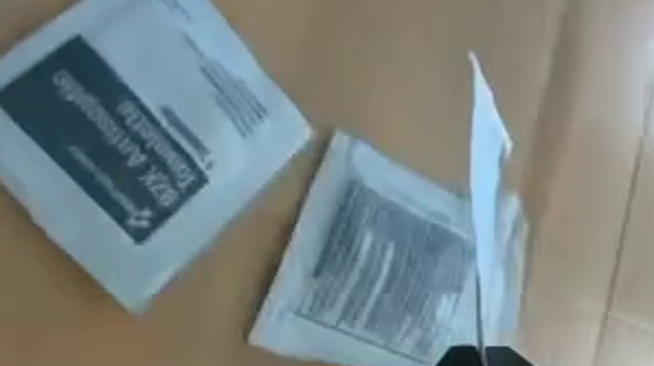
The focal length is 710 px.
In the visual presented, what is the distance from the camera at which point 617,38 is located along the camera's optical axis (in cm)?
21.7

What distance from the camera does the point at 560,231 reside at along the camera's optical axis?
0.665 ft

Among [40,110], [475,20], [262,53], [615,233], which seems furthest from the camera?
[615,233]

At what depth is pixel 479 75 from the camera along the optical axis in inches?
7.54

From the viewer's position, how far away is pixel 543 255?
199 mm

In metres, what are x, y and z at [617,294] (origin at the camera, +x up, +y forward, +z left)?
(-0.035, 0.212, -0.091)

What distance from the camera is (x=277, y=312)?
0.161m

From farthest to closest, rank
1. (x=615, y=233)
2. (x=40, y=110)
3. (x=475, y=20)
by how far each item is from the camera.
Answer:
(x=615, y=233), (x=475, y=20), (x=40, y=110)

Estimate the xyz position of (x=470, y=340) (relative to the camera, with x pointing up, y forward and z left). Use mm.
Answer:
(-42, 184, -38)

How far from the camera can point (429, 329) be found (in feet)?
0.587

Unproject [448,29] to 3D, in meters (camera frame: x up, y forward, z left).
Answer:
(0.039, 0.188, -0.032)

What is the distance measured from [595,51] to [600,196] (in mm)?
44

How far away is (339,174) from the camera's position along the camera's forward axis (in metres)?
0.170

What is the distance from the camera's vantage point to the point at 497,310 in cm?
18.7

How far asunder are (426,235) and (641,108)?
9.4 centimetres

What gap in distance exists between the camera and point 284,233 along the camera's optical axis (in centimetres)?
16.4

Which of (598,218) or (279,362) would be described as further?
(598,218)

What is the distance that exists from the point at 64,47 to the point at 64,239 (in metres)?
0.036

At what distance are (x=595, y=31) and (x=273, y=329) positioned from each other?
133 millimetres

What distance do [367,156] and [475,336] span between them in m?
0.056

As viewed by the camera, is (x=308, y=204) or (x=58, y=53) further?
(x=308, y=204)

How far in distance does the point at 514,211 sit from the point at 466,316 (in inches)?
1.30

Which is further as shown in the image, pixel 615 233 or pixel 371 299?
pixel 615 233
